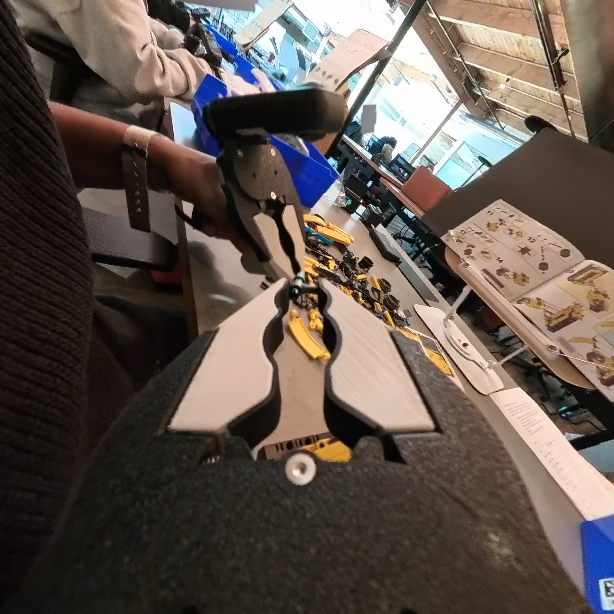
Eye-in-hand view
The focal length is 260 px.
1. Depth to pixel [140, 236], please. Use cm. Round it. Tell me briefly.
Looking through the camera, pixel [140, 236] is about 37 centimetres away.
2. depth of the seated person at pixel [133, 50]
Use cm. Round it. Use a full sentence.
The z-distance from the camera to the seated person at pixel [133, 50] is 67 centimetres.
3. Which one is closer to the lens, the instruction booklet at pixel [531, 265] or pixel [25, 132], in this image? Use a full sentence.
From the camera's viewpoint, the closer of the instruction booklet at pixel [531, 265] and pixel [25, 132] is pixel [25, 132].
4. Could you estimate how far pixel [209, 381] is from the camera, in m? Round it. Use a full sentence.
From the viewpoint of this photo, pixel [209, 381] is 0.08 metres away.
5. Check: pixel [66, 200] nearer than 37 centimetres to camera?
yep
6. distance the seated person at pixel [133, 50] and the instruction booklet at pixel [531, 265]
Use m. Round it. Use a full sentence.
Measured in 3D, the distance from the seated person at pixel [133, 50] to the instruction booklet at pixel [531, 265] is 1.06 metres.
